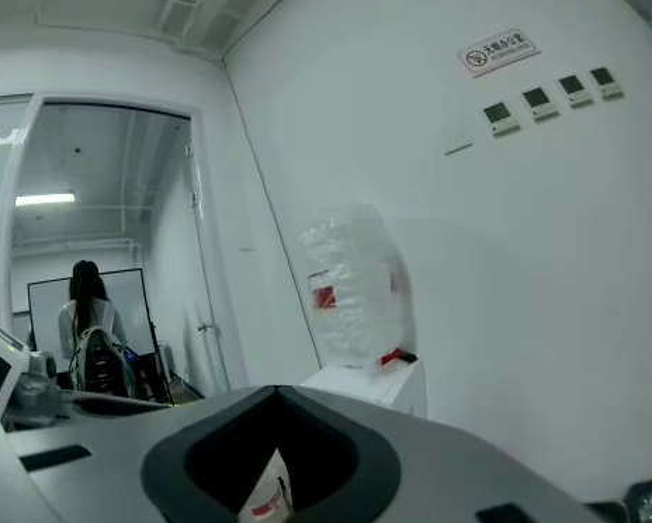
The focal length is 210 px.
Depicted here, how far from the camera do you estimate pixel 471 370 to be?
572 mm

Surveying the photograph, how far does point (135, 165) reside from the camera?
6.773 ft

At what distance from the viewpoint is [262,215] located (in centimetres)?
106.3

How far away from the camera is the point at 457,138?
56.5 cm

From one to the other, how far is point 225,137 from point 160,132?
174.9cm

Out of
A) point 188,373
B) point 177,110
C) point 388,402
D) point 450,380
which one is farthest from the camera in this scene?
point 188,373

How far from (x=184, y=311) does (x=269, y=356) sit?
159.7 cm

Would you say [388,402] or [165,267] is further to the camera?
[165,267]

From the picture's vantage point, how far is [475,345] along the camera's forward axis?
0.569m

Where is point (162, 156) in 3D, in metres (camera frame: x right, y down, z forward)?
(-2.128, -1.472, 2.179)

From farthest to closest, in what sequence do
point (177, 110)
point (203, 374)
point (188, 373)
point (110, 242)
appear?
point (110, 242)
point (188, 373)
point (203, 374)
point (177, 110)

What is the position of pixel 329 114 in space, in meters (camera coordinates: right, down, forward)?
(0.034, -0.607, 0.797)

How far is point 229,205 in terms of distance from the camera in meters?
1.044

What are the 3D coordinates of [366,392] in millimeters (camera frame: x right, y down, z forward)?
(111, 326, 485)

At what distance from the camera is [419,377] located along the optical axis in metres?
0.606

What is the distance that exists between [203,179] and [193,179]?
7.9cm

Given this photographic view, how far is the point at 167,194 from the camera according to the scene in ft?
7.037

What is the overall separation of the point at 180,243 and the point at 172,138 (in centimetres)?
143.5

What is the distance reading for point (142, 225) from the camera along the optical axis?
118.90 inches

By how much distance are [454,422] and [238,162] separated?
5.219 ft

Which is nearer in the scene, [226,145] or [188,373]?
[226,145]

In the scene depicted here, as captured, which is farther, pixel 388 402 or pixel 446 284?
pixel 446 284

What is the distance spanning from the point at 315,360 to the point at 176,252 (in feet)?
6.653
